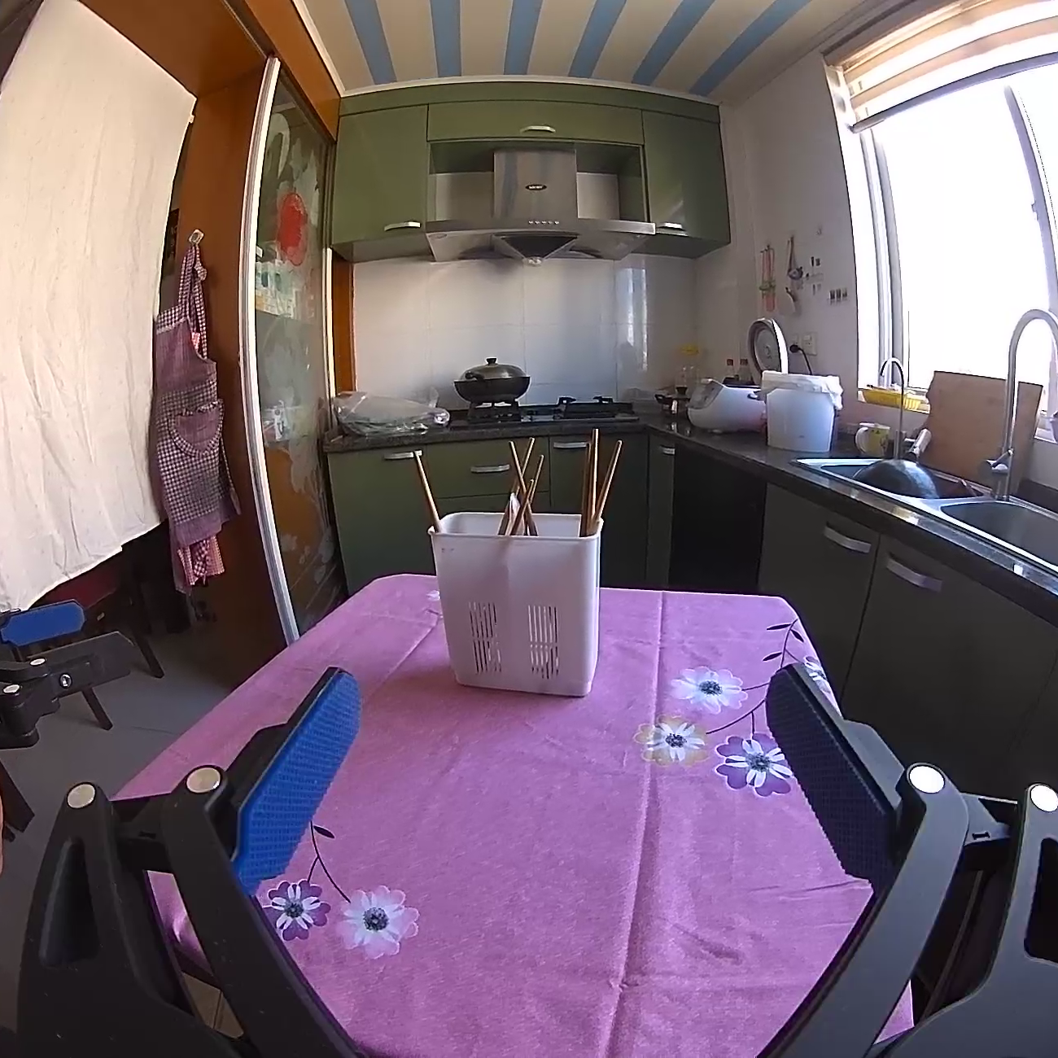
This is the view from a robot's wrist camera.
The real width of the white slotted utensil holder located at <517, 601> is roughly 0.136 metres.
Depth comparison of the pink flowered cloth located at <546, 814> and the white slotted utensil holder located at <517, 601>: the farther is the white slotted utensil holder.
